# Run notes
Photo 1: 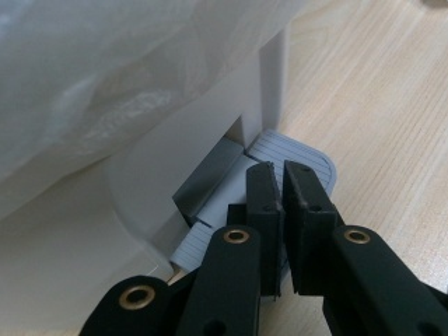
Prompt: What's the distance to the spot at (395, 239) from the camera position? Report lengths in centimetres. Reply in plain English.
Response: Measured from the camera, the spot at (395, 239) is 10.9 cm away.

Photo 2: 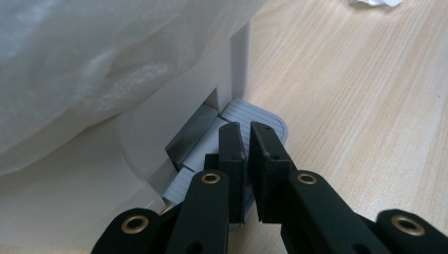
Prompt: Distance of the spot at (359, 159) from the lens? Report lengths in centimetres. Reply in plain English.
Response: The depth at the spot at (359, 159) is 12.0 cm.

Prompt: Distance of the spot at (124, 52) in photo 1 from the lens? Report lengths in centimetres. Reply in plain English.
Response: The spot at (124, 52) in photo 1 is at a depth of 3.5 cm.

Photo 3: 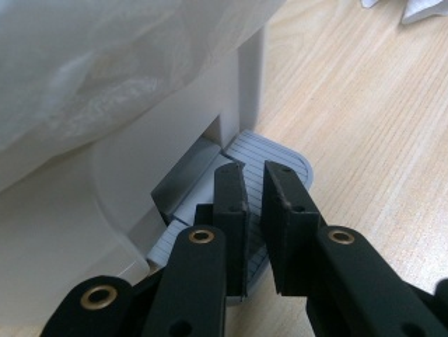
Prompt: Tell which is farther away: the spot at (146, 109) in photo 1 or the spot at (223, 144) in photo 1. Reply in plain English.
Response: Checking the spot at (146, 109) in photo 1 against the spot at (223, 144) in photo 1, the farther from the camera turns out to be the spot at (223, 144) in photo 1.

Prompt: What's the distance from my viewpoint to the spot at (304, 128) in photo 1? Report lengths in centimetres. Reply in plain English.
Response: From where the picture was taken, the spot at (304, 128) in photo 1 is about 14.8 cm away.

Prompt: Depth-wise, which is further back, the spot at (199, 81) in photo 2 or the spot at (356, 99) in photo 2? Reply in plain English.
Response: Measured from the camera, the farther of the spot at (199, 81) in photo 2 and the spot at (356, 99) in photo 2 is the spot at (356, 99) in photo 2.

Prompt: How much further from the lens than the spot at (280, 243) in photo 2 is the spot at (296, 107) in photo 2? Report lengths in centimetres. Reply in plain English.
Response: Subtracting the depth of the spot at (280, 243) in photo 2 from that of the spot at (296, 107) in photo 2 gives 4.4 cm.

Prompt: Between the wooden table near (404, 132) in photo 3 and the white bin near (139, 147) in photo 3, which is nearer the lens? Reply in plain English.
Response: When the white bin near (139, 147) in photo 3 and the wooden table near (404, 132) in photo 3 are compared by distance to the camera, the closer is the white bin.

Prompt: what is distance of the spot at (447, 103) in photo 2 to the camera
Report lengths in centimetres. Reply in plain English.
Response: Seen from the camera, the spot at (447, 103) in photo 2 lies at a depth of 13.6 cm.

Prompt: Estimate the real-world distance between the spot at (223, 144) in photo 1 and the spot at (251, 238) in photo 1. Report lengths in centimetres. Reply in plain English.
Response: The distance of the spot at (223, 144) in photo 1 from the spot at (251, 238) in photo 1 is about 4.9 cm.

